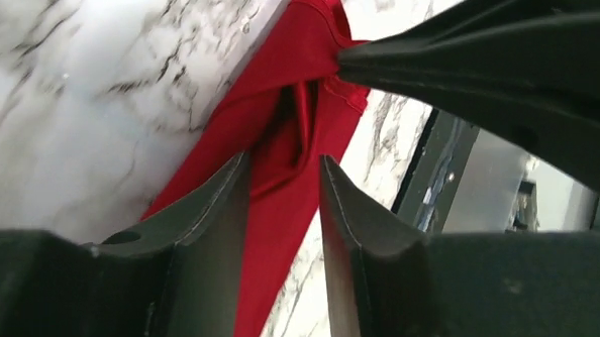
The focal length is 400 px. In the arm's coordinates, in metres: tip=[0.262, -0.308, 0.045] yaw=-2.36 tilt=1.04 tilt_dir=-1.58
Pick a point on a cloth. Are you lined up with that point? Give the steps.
Cloth: pixel (288, 113)
Where the gripper would land if it went straight down: (245, 152)
Offset right in the image: about 0.023 m
Offset up in the image: about 0.013 m
Image right, in the arm's axes = (cos(yaw), sin(yaw)) = (cos(-2.36), sin(-2.36)) = (-0.710, -0.704)
Image up, in the arm's axes = (-sin(yaw), cos(yaw)) = (0.704, -0.710)
Move = offset right * image right + offset up * image up = 0.023 * (-0.710, -0.704) + 0.013 * (0.704, -0.710) = (-0.007, -0.025) m
Target = tip + move = (0.262, -0.308) + (-0.007, -0.025) = (0.255, -0.333) m
Distance to move = sqrt((-0.007)^2 + (-0.025)^2) = 0.026 m
Lined up (within 0.02 m)? 0.026 >= 0.02, so no
